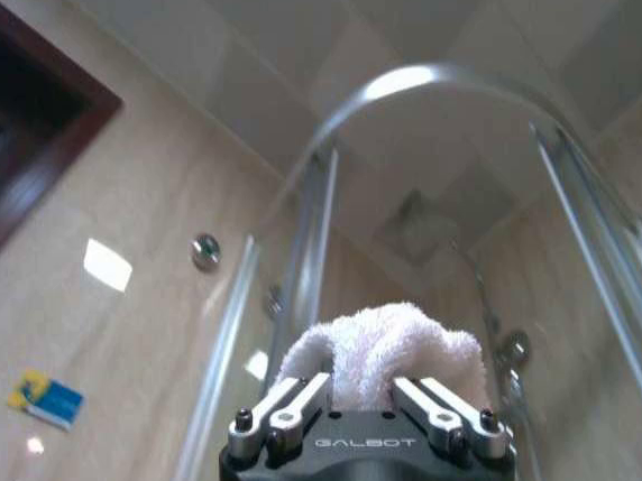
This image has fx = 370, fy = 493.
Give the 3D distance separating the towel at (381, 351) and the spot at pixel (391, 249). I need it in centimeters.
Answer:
144.4 cm
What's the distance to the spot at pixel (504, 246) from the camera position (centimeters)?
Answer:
140.8 cm
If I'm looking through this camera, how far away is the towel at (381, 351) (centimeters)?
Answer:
19.8 cm
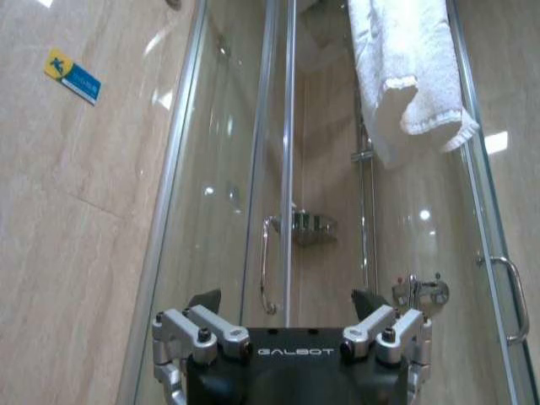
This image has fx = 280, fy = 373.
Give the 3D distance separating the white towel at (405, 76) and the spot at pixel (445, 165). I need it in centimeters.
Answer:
87.5 cm
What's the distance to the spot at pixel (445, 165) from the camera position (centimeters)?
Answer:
115.9 cm
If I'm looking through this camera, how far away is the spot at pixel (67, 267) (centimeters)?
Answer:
64.1 cm
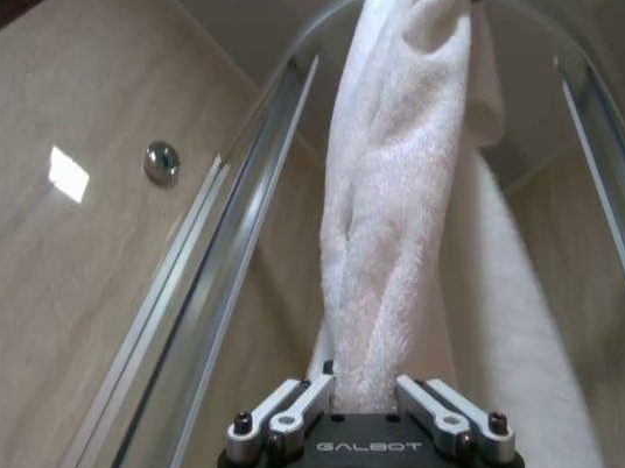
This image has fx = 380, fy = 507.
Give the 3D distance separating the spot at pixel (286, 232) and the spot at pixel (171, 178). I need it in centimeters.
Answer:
36.4 cm
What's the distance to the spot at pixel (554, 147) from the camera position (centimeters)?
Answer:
120.6 cm
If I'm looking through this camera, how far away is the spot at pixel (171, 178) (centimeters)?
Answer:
103.0 cm
